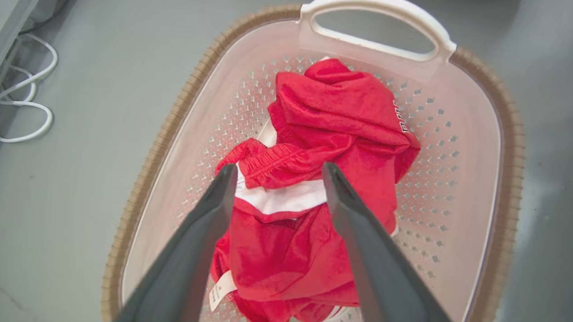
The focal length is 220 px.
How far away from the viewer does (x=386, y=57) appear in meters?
0.184

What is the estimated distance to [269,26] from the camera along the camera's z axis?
188mm

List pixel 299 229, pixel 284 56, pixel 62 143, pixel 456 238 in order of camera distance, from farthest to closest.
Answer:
1. pixel 62 143
2. pixel 284 56
3. pixel 299 229
4. pixel 456 238

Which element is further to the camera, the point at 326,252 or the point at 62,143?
the point at 62,143

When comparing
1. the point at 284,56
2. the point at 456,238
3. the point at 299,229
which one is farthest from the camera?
the point at 284,56

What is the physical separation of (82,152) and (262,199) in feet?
1.180

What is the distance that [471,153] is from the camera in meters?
0.154

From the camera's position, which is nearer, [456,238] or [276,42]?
[456,238]

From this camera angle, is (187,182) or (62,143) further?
(62,143)

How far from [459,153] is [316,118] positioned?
113 mm

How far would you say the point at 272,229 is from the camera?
0.190 meters

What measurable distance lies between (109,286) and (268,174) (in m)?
0.141

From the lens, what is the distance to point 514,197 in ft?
0.391

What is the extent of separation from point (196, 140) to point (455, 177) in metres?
0.221

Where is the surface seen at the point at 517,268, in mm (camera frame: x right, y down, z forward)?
(276, 129, 253)

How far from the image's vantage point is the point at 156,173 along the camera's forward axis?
0.182 meters

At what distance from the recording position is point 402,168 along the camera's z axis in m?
0.215

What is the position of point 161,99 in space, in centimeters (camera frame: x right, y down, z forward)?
(-19.8, -9.8, 34.7)

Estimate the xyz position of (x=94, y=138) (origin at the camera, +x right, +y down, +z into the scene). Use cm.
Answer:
(-31.4, -3.7, 35.3)

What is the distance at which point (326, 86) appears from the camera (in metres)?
0.198

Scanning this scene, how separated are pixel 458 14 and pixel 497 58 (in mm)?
83

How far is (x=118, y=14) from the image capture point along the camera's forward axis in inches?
14.92

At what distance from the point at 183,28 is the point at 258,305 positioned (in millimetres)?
411
